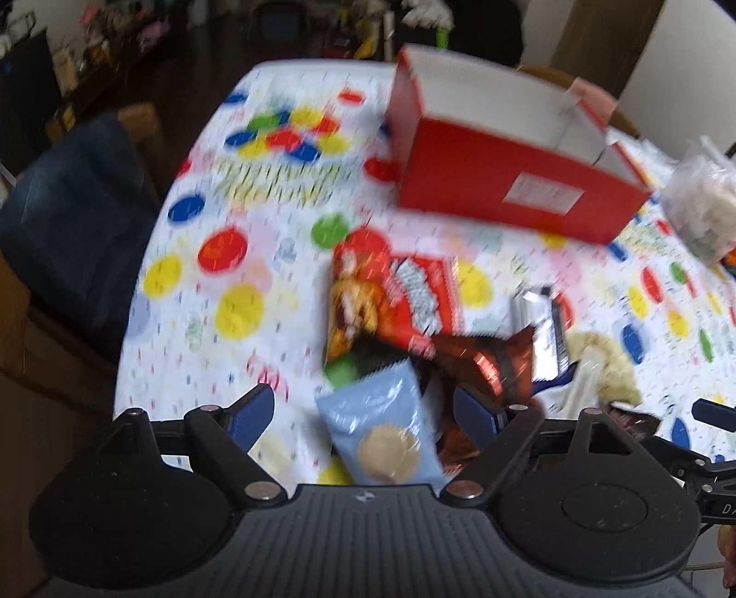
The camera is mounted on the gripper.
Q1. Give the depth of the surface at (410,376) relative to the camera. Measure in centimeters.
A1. 20.7 cm.

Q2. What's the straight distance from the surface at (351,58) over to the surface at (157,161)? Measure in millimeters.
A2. 2253 mm.

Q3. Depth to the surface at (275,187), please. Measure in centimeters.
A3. 32.5 cm.

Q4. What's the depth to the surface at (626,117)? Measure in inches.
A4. 26.8 in.

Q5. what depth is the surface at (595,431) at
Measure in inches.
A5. 3.1 in.

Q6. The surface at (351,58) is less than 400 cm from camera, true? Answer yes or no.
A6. Yes.

